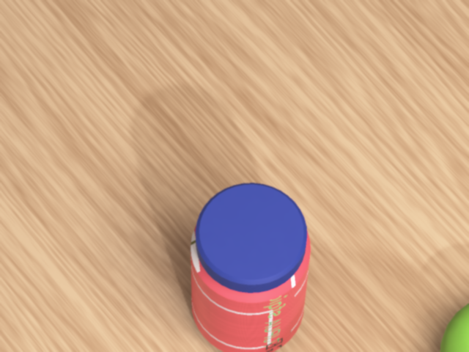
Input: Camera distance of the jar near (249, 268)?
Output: 1.053 metres from the camera.
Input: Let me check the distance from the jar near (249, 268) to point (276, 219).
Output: 0.031 metres or so.
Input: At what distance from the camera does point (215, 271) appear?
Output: 1.054 metres.
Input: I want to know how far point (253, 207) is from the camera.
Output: Looks like 1.069 metres.
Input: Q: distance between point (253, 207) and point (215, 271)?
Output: That's roughly 0.041 metres.
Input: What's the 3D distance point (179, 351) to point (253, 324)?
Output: ~0.067 metres
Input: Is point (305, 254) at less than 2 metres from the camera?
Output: yep
